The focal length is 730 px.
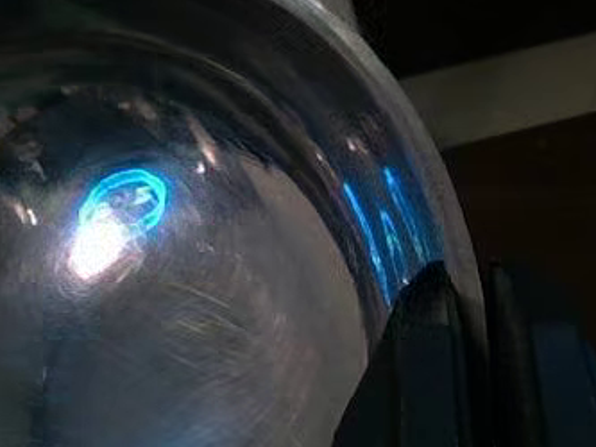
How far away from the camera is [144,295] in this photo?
146 mm

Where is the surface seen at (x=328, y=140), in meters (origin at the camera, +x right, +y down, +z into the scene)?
(0.005, -0.014, 0.124)

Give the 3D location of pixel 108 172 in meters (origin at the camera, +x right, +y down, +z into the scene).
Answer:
(-0.038, -0.010, 0.150)

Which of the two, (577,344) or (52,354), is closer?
(577,344)

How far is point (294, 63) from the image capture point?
0.120 meters

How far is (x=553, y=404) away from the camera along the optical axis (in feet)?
0.239

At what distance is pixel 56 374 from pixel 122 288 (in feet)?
0.068

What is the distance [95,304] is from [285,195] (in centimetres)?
4.5

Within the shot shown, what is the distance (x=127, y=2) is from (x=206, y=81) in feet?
0.063

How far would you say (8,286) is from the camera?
15.6 cm

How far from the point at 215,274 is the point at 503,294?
67 mm

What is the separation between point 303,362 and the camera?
0.423ft

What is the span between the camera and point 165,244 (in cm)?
14.6

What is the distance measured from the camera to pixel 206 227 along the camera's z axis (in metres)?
0.142

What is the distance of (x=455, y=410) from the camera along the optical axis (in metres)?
0.076

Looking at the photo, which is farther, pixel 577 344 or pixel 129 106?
pixel 129 106

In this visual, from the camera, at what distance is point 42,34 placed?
0.471 feet

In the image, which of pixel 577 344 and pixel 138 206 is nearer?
pixel 577 344

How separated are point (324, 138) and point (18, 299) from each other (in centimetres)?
7.4

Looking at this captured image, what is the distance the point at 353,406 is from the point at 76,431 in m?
0.081

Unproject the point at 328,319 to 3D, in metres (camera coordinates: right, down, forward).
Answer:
(0.005, 0.017, 0.128)
